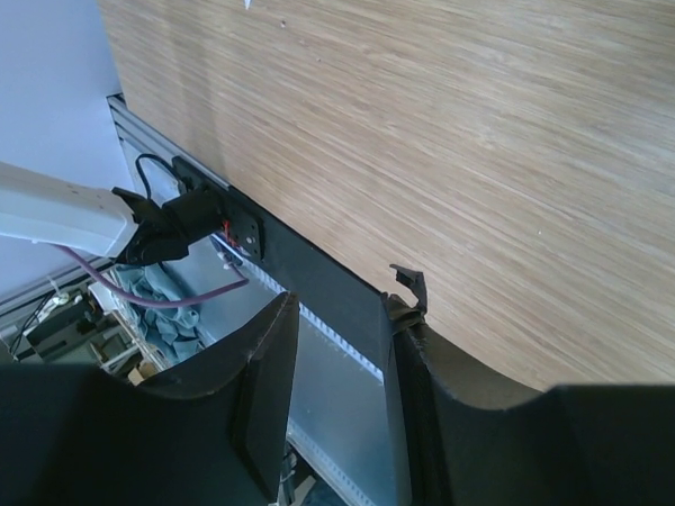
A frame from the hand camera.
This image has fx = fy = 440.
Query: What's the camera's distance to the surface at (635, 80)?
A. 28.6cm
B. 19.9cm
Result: B
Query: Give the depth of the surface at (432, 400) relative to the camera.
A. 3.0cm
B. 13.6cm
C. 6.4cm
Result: C
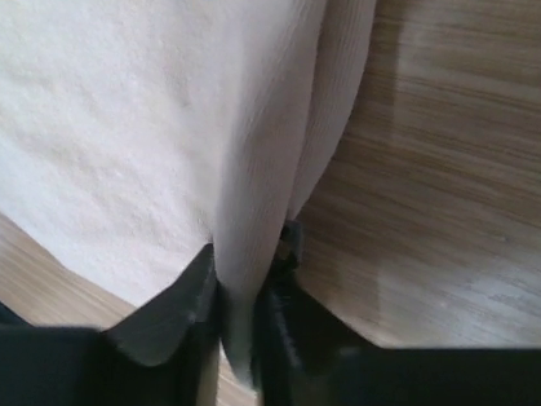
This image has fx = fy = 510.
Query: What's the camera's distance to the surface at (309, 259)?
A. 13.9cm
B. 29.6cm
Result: A
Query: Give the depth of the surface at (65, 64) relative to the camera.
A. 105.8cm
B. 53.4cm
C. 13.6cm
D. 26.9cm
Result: C
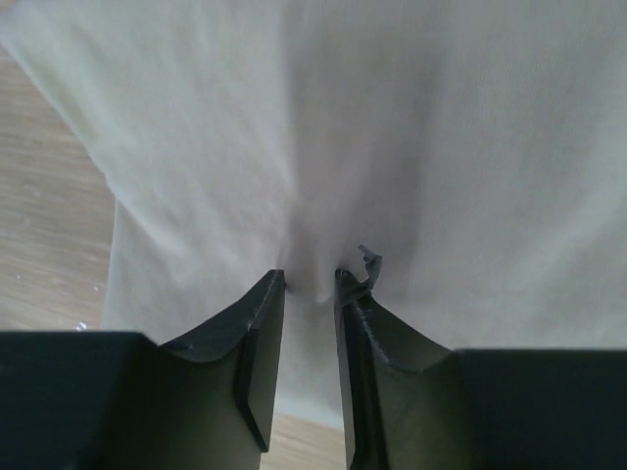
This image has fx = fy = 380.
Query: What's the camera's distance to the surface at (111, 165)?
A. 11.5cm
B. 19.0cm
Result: B
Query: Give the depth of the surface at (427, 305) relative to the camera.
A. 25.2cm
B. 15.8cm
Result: B
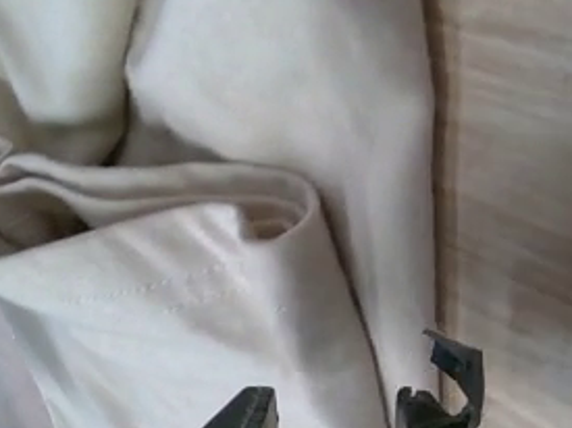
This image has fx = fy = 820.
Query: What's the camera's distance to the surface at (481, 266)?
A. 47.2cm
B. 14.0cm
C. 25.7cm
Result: B
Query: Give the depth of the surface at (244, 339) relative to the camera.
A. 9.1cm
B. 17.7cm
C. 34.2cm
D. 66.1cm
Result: B
